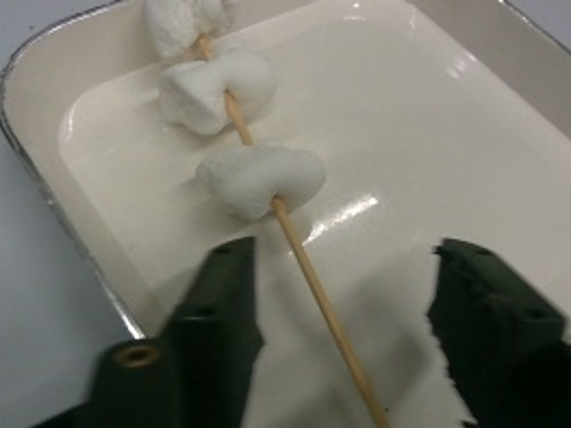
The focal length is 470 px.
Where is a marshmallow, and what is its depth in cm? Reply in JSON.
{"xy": [248, 174], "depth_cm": 10.8}
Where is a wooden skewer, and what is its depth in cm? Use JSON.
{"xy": [278, 209], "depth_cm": 11.3}
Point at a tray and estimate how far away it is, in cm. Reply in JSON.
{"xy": [485, 146], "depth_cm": 14.8}
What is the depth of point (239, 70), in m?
0.123
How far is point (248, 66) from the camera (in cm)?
12.4
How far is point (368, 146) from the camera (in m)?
0.143
